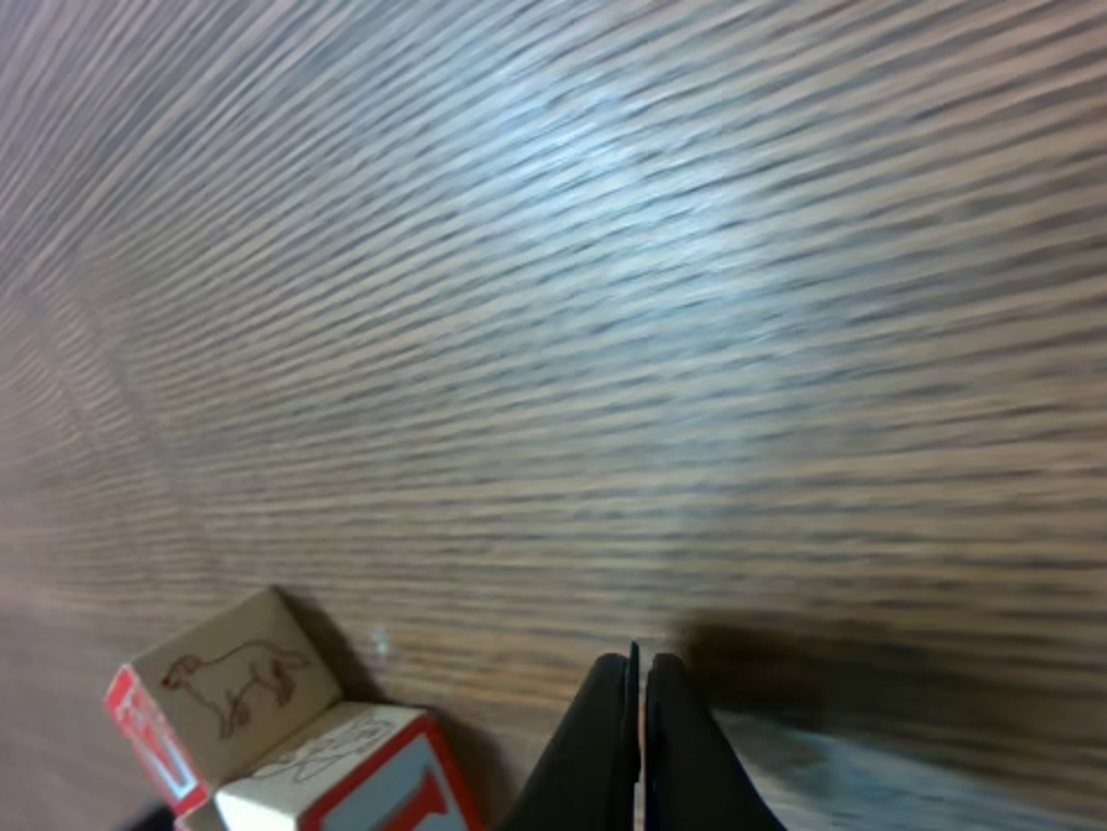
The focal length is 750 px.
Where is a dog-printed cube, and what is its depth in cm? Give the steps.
Position in the image: (215, 695)
Opposite edges: (181, 636), (259, 753)
Size in the image = √((259 − 181)² + (753 − 636)²) = 141 px
Real size ≈ 2.7 cm
Depth = focal length × real size ÷ size in the image = 750 × 2.7 ÷ 141 = 14.4 cm
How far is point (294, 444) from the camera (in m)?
0.14
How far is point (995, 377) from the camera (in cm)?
6.5
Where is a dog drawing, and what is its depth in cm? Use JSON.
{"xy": [250, 668], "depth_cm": 14.6}
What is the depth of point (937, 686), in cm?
7.8
